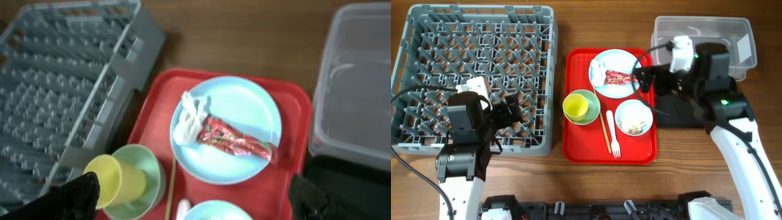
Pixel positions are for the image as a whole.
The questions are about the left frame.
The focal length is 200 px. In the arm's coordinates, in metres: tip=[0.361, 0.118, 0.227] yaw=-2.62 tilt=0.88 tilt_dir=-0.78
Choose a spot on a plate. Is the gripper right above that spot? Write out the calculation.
Plate: pixel (244, 110)
Spot straight below the gripper: (241, 191)
Error right in the image ≈ 0.017 m
Error up in the image ≈ 0.130 m
Image right, in the arm's axes = (cos(yaw), sin(yaw)) = (cos(-2.62), sin(-2.62)) = (-0.867, -0.498)
Image up, in the arm's axes = (-sin(yaw), cos(yaw)) = (0.498, -0.867)
Move = error right × image right + error up × image up = 0.017 × (-0.867, -0.498) + 0.130 × (0.498, -0.867) = (0.050, -0.121) m
Goal = tip + move = (0.361, 0.118) + (0.050, -0.121) = (0.411, -0.003) m
Distance to move = √(0.050² + (-0.121)²) = 0.131 m
Lined up (within 0.02 m)? 0.131 ≥ 0.02, so no
